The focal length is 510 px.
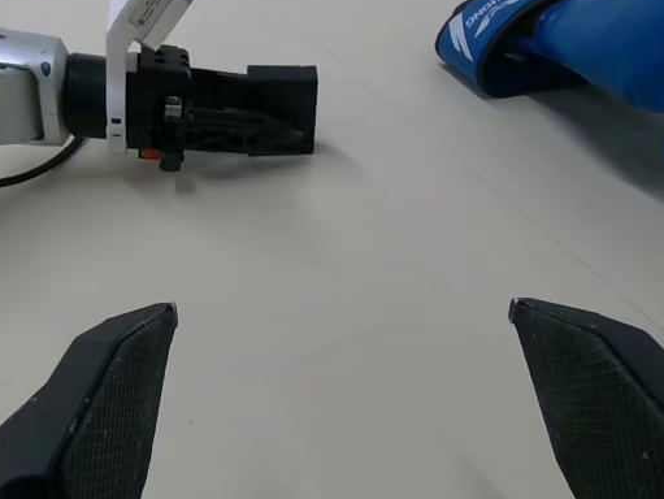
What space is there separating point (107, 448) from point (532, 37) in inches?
16.10

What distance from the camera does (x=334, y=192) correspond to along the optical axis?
0.318m

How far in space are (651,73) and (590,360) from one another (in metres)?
0.285

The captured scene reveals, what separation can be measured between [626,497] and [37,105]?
304mm

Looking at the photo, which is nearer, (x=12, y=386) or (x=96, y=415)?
(x=96, y=415)

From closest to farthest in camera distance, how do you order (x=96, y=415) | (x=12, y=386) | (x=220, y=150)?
1. (x=96, y=415)
2. (x=12, y=386)
3. (x=220, y=150)

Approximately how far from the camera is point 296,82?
309mm

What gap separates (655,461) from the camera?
0.215ft

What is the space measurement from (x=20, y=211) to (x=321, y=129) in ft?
0.670

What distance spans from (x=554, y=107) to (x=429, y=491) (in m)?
0.330

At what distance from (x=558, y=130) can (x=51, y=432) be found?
402 millimetres

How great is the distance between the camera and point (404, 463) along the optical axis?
193 mm

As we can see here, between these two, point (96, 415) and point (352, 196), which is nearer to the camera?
point (96, 415)

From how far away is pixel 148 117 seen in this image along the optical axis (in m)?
0.280

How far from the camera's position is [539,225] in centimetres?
31.2

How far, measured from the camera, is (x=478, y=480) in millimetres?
185

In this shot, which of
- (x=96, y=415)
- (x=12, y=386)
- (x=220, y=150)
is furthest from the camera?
(x=220, y=150)

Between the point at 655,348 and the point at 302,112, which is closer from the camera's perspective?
the point at 655,348

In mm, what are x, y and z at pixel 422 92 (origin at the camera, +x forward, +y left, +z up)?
(421, -72, 125)

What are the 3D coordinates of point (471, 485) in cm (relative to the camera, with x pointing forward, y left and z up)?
(18.4, -5.0, -8.5)

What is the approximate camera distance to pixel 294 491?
18.5 cm

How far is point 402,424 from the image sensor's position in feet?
0.673

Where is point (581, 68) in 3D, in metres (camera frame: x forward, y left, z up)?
(0.350, -0.162, 0.118)
